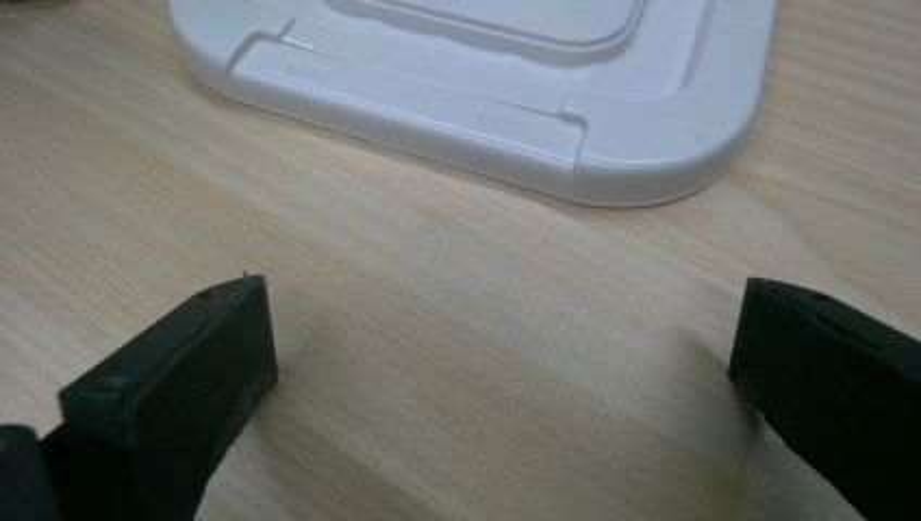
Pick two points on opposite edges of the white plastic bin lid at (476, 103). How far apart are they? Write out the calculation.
Actual size ≈ 13.1 cm
Edge pixels: (248, 103), (757, 103)
Size in pixels = 757 - 248 = 509 px
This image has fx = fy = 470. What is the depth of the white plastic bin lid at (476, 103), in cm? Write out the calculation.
Depth = focal length × actual size / size in pixels = 470 × 13.1 / 509 = 12.1 cm
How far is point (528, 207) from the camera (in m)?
0.115
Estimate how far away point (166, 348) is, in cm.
5.8
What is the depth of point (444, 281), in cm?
10.6
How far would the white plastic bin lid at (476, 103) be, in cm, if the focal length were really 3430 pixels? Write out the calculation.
Depth = focal length × actual size / size in pixels = 3430 × 13.1 / 509 = 88.3 cm
